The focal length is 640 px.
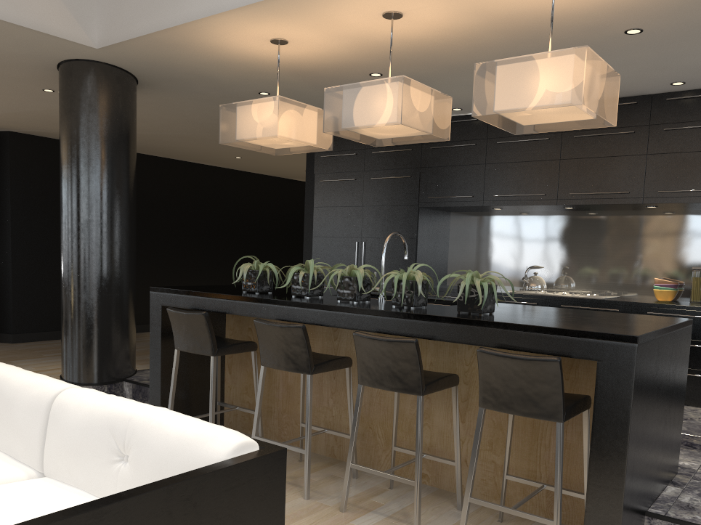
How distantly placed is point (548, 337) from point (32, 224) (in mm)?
7762

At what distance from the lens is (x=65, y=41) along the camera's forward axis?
4.59 metres

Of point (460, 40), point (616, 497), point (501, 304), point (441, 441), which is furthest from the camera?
point (460, 40)

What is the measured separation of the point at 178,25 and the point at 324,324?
2194 mm

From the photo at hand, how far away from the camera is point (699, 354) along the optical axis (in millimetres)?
5111

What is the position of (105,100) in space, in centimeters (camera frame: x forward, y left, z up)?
(511, 191, 125)

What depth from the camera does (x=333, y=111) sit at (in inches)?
149

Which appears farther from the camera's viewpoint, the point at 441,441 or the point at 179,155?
the point at 179,155

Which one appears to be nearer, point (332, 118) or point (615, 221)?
point (332, 118)

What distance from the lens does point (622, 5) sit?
3638 millimetres

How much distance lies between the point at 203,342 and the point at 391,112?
1.76m

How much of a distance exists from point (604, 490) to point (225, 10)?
3.29 metres

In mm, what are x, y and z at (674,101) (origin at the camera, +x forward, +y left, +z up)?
(5298, -2584, 1277)

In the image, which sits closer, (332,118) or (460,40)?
(332,118)

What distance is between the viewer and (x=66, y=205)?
16.7ft

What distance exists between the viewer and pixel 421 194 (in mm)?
6683

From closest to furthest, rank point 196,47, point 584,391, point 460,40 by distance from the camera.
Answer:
1. point 584,391
2. point 460,40
3. point 196,47

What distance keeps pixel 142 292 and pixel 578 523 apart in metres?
8.09

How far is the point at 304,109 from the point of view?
4245 millimetres

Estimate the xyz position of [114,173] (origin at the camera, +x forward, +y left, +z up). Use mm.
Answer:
(5182, 1884, 708)

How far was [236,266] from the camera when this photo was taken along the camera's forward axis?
11468mm

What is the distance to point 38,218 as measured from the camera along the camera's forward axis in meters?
8.60

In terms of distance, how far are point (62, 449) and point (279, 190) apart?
10.3 metres
